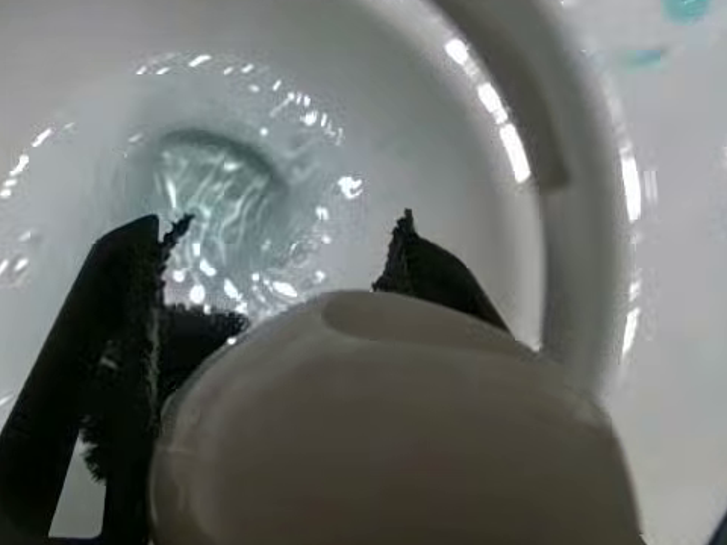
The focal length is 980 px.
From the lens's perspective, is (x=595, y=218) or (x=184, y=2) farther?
(x=184, y=2)

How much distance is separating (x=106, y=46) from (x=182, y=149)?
7.9 centimetres

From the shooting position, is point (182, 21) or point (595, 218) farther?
point (182, 21)

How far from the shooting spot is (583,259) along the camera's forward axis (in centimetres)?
34.1

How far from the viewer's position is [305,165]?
0.459 metres

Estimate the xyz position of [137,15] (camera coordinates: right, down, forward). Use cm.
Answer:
(-9.3, -10.6, 39.7)

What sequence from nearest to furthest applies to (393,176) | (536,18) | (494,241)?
(536,18) → (494,241) → (393,176)

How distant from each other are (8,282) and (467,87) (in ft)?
0.697

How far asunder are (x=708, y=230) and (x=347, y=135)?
0.166 m

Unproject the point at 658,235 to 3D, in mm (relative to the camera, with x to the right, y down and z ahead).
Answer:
(87, -11, 319)

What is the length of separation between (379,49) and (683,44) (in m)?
0.115

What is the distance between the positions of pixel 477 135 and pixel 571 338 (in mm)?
90

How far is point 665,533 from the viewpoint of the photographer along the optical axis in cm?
31.4

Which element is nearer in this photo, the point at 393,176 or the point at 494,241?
the point at 494,241

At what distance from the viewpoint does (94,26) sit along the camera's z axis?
0.394 metres

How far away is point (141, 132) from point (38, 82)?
2.51 inches

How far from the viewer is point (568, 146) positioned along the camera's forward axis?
0.347m

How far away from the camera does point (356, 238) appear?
1.445 feet

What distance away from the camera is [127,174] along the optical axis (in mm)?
460

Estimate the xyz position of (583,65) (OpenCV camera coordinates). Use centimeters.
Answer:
(6.5, -6.3, 31.9)

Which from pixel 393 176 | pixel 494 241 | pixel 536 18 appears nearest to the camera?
pixel 536 18

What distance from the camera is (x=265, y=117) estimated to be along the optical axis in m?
0.453

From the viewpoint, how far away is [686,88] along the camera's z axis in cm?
32.3
